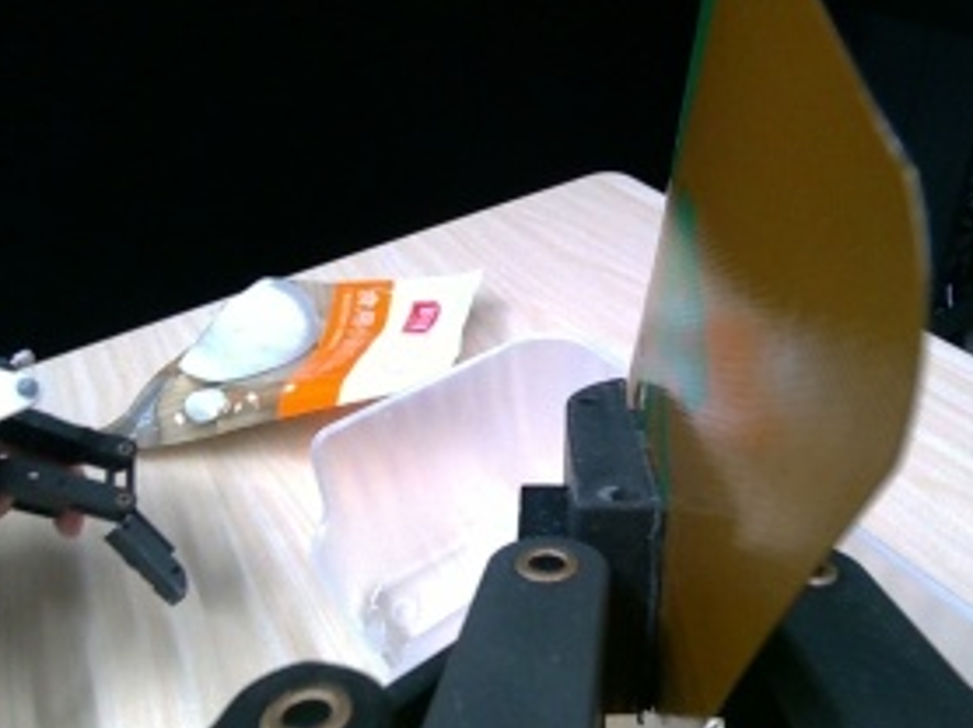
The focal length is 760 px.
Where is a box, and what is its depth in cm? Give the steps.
Position in the image: (428, 474)
Edges: (339, 598), (521, 341)
Size in the image = sqrt((521 - 339)^2 + (598 - 341)^2) = 315 px
True size ≈ 14.2 cm
Depth = focal length * true size / size in the image = 760 * 14.2 / 315 = 34.3 cm
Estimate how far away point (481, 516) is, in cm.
37.6
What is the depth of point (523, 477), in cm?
38.0
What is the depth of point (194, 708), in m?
0.312
